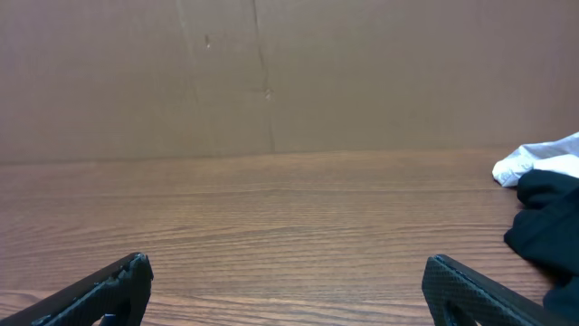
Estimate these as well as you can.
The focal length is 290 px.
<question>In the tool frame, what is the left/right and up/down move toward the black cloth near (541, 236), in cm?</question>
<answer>Right by 27.7 cm / down by 13.5 cm</answer>
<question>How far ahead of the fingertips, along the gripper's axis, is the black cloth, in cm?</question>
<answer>~18.6 cm</answer>
